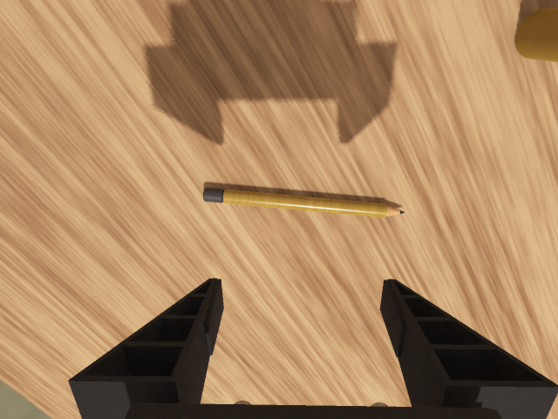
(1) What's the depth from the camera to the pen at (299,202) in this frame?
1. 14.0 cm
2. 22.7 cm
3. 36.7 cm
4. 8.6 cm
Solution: 2
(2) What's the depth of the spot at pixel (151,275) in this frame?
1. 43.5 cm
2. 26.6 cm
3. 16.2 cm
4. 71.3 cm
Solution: 2
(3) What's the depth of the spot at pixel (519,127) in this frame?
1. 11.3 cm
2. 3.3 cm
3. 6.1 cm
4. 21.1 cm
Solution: 4
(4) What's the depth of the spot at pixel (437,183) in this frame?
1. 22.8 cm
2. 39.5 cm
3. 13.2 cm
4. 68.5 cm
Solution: 1
